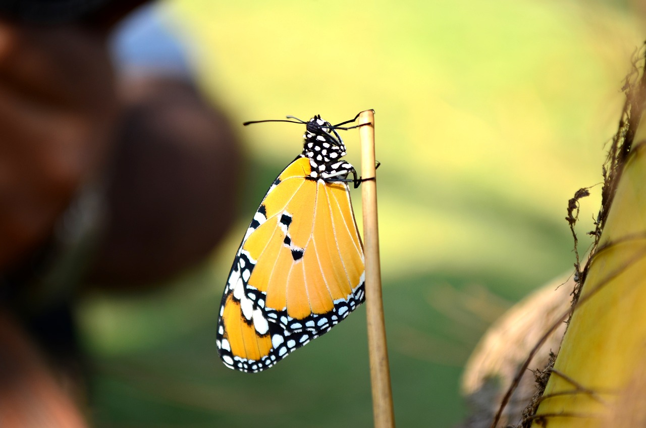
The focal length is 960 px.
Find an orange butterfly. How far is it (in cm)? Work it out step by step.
Location: (295, 259)
Edge pixels: (253, 372), (344, 121)
Size in the image = √((344 − 253)² + (372 − 121)²) = 267 px
True size ≈ 4.5 cm
Depth = focal length × true size ÷ size in the image = 960 × 4.5 ÷ 267 = 16.2 cm
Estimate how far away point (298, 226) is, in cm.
16.3
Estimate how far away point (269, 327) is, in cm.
16.3
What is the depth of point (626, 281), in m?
0.114
